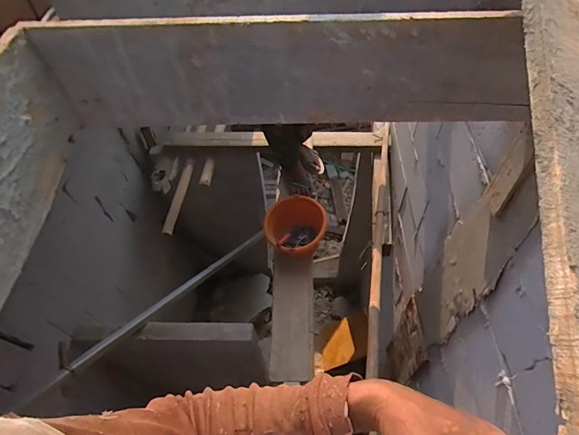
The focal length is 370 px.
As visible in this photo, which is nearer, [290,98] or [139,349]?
[290,98]

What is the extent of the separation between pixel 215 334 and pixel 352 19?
1.367 metres

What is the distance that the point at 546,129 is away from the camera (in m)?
0.265

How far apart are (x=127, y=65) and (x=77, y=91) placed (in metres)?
0.096

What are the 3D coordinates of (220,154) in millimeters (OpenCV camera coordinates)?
(-377, -342, 2053)

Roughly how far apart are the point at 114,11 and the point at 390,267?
5.891 ft

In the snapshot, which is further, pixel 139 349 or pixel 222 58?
pixel 139 349

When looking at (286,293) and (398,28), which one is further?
(286,293)

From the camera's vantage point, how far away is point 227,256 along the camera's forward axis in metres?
2.184

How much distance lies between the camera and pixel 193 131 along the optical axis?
220.6 cm

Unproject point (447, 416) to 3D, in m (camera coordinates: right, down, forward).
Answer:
(0.120, 0.151, 0.276)

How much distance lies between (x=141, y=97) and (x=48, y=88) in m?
0.120

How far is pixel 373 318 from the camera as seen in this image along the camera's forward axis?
0.873m

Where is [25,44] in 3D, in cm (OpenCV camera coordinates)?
(-34.7, -22.7, 50.3)

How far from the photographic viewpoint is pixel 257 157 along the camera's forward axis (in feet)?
7.033

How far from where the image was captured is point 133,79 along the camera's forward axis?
0.561m

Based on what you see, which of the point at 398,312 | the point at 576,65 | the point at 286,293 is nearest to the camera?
the point at 576,65

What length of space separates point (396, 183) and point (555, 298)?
5.751 feet

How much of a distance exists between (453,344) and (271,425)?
3.270 ft

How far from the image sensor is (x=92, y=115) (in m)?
0.615

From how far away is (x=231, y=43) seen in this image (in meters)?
0.516

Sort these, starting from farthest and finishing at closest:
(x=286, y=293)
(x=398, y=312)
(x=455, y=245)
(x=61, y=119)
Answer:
(x=398, y=312)
(x=286, y=293)
(x=455, y=245)
(x=61, y=119)

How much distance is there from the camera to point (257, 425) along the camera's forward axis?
332 mm
